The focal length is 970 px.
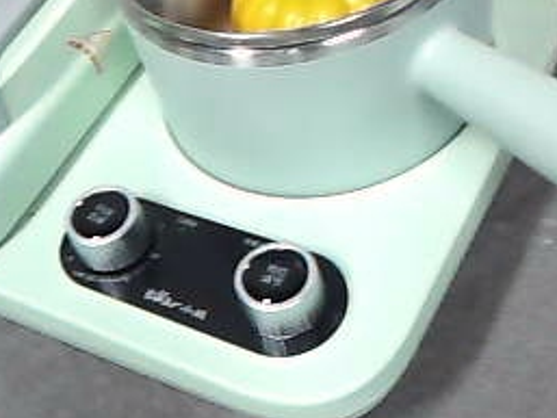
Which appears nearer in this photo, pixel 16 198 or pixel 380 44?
pixel 380 44

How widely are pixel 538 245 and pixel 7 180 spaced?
24.0 cm

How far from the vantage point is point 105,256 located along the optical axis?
405 mm

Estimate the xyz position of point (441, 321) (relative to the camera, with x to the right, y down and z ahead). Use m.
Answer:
(0.071, 0.050, 0.435)

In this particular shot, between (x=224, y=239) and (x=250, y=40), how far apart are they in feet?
0.312

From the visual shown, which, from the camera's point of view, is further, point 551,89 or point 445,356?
point 445,356

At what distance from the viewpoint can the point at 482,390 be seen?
0.412 m

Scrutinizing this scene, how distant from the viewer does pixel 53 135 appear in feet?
1.461

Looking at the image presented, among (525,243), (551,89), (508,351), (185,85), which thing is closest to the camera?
(551,89)

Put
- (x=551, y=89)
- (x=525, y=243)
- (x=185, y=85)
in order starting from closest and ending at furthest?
(x=551, y=89), (x=185, y=85), (x=525, y=243)

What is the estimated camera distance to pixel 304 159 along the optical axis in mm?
401

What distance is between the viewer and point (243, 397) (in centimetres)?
37.2

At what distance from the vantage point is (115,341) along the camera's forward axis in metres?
0.396

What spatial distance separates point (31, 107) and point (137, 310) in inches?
4.43

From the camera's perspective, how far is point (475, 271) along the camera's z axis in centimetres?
44.8

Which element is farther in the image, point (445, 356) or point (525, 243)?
point (525, 243)

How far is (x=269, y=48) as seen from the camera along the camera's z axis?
354 mm

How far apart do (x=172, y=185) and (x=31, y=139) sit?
0.067 metres

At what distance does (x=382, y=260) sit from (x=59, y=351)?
6.60 inches

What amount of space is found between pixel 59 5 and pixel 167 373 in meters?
0.183

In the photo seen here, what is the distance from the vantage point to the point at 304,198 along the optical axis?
0.421m

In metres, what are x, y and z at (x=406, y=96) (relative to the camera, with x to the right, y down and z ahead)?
(0.049, -0.044, 0.385)

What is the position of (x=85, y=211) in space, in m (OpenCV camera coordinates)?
(-0.082, 0.001, 0.412)
